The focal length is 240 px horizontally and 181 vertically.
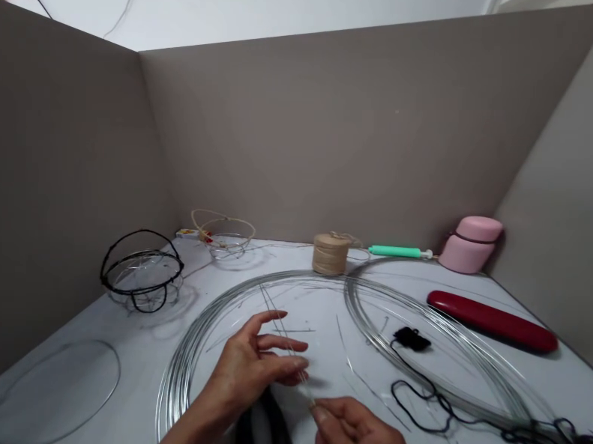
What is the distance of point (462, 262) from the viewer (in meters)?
0.632

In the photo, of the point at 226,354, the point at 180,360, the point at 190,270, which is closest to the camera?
the point at 226,354

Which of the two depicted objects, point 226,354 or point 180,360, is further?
point 180,360

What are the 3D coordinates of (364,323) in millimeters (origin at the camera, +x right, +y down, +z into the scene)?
(111, 229, 454)

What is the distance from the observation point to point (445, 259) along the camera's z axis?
2.130 ft

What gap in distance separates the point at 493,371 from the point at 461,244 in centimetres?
31.0

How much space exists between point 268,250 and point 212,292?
0.220 meters

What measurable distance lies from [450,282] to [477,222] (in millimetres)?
183

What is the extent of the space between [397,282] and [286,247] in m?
0.279

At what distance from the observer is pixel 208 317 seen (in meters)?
0.426

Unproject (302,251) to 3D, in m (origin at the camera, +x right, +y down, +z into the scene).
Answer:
(0.010, 0.105, 0.665)

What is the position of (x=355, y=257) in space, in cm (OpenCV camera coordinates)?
(14.1, 11.7, 64.2)

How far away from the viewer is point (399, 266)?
2.110 feet

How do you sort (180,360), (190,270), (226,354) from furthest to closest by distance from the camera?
(190,270)
(180,360)
(226,354)

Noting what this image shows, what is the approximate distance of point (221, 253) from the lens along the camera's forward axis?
625 millimetres

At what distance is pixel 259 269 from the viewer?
0.572 metres

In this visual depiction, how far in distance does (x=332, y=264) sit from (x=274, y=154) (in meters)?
0.636

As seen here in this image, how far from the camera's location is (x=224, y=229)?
2.555ft

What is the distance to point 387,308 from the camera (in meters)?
0.494

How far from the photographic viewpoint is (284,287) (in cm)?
51.9

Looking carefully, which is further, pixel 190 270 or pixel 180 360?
pixel 190 270

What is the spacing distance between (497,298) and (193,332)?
58.9 centimetres
